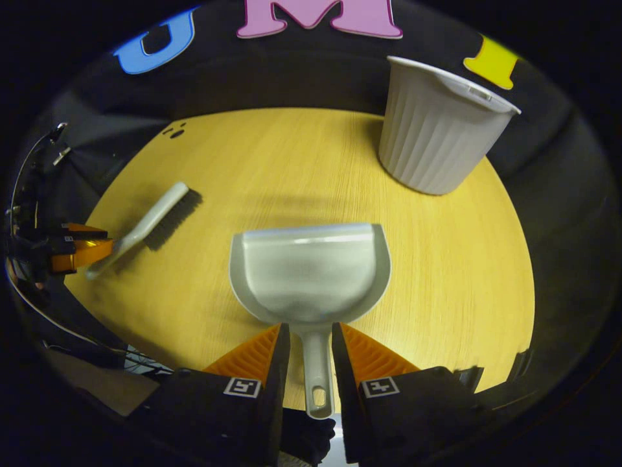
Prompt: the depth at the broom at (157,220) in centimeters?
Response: 26.2

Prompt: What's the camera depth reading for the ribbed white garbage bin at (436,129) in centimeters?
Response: 20.7

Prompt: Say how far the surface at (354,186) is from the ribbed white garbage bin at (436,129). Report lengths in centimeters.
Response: 18.5

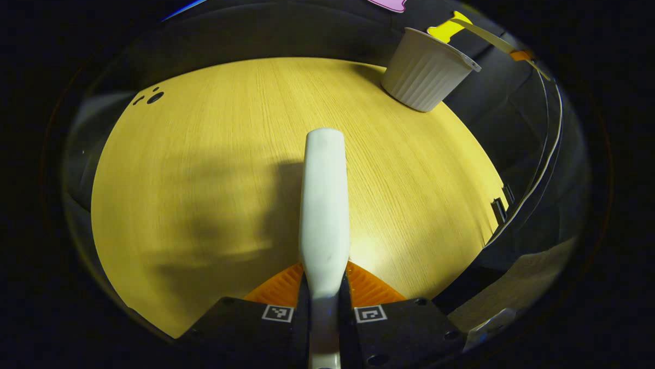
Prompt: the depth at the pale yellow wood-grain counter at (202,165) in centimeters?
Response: 17.0

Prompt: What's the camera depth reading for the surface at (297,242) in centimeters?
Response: 16.3

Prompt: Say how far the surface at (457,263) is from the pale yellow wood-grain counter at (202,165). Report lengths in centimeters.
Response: 38.9

